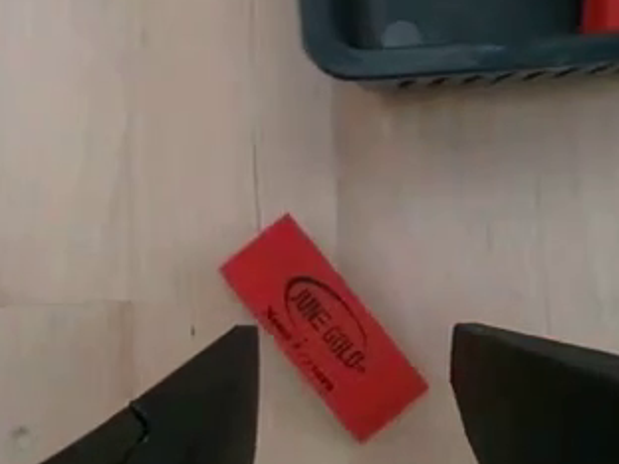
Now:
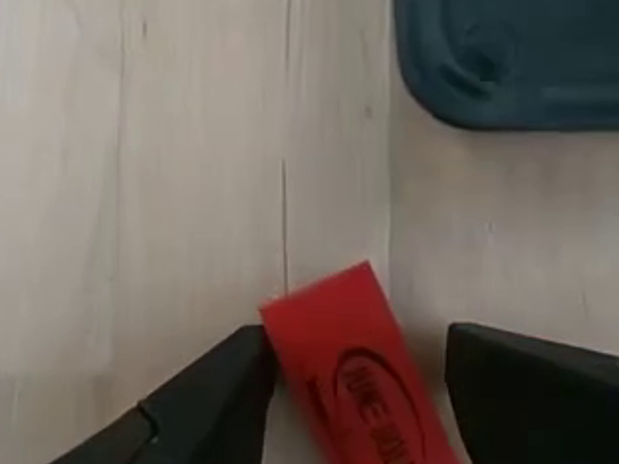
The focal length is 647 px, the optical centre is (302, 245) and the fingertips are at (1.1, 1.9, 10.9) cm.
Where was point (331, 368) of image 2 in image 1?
[281, 297]
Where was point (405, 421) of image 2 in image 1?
[346, 322]
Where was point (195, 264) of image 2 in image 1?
[190, 215]
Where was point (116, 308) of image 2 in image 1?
[132, 255]
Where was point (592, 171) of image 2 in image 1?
[489, 129]
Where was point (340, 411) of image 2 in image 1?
[295, 326]
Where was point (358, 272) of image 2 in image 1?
[284, 223]
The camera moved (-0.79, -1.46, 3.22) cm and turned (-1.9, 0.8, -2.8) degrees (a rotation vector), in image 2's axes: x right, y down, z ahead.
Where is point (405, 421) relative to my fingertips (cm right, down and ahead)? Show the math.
Match in image 1: (346, 322)
Lens distortion: small
Corrected for the turn = (346, 322) rotated by (1.9, -0.8, 2.8) degrees = (334, 302)
Parallax in y = 302 - 421 = -119 px
Pixels from centre = 302 - 245 = 57 px
Depth = (focal length × move down - pixels from centre × move ahead) / parallax = (647 × (-1.46) - 57 × 3.22) / (-119) = (-944.62 - 183.54) / (-119) = -1128.16 / (-119) = 9.5 cm
Right of the camera = (x - centre x) × depth / focal length = (405 - 302) × 9.5 / 647 = 1.5 cm
Down from the camera = (y - centre y) × depth / focal length = (421 - 245) × 9.5 / 647 = 2.6 cm
Offset = (right, down, depth) - fingertips = (1.5, 2.6, 9.5) - (1.1, 1.9, 10.9) = (0.4, 0.7, -1.4) cm
Would closing now pinch that exact spot? yes
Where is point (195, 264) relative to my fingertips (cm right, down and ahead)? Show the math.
Match in image 1: (190, 215)
Lens distortion: small
Corrected for the turn = (190, 215) rotated by (1.9, -0.8, 2.8) degrees = (183, 188)
Parallax in y = 188 - 264 = -76 px
Pixels from centre = 188 - 245 = -57 px
Depth = (focal length × move down - pixels from centre × move ahead) / parallax = (647 × (-1.46) - (-57) × 3.22) / (-76) = (-944.62 - (-183.54)) / (-76) = -761.08 / (-76) = 10.0 cm
Right of the camera = (x - centre x) × depth / focal length = (195 - 302) × 10.0 / 647 = -1.7 cm
Down from the camera = (y - centre y) × depth / focal length = (264 - 245) × 10.0 / 647 = 0.3 cm
Offset = (right, down, depth) - fingertips = (-1.7, 0.3, 10.0) - (1.1, 1.9, 10.9) = (-2.8, -1.6, -0.9) cm
Would closing now pinch that exact spot? maybe
